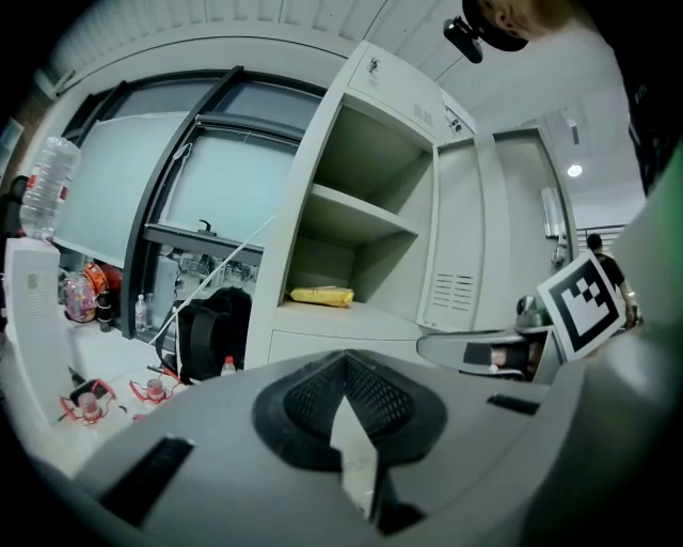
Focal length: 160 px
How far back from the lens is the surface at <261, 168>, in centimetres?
84.2

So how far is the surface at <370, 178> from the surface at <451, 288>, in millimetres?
483

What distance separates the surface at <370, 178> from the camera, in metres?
0.542

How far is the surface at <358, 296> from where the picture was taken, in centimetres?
56.7

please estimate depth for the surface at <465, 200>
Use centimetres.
25.1

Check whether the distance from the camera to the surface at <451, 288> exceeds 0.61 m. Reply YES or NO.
NO

